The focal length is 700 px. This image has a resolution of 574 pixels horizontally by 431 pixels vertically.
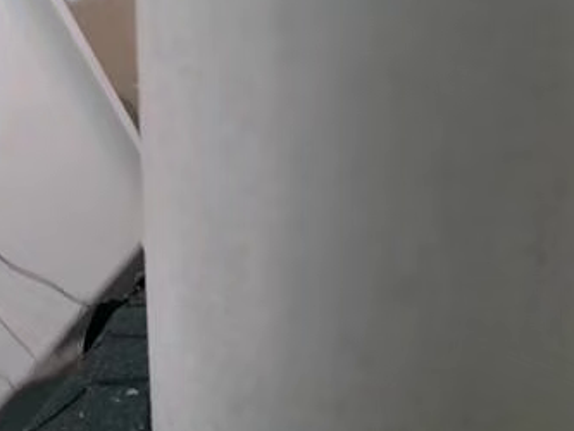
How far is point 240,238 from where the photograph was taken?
0.177 ft

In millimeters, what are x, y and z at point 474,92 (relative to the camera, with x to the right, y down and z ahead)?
(13, -9, 48)

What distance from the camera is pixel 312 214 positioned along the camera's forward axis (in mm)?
52

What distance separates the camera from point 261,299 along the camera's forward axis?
54mm

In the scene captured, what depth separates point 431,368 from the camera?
5.4 cm

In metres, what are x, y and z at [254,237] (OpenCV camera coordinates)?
(-0.003, 0.002, 0.053)

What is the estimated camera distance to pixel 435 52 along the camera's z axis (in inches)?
1.87

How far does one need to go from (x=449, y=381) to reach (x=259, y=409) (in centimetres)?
1.5

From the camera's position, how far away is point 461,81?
4.8cm

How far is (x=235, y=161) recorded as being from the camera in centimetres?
5.3

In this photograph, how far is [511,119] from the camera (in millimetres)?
49

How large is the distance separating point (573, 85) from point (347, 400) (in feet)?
0.094

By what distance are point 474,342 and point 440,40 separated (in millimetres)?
23

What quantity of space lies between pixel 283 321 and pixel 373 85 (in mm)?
19

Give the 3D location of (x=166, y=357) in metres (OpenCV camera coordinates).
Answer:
(-0.010, 0.012, 0.059)

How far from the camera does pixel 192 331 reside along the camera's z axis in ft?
0.186

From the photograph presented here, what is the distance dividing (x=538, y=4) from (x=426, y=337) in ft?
0.083
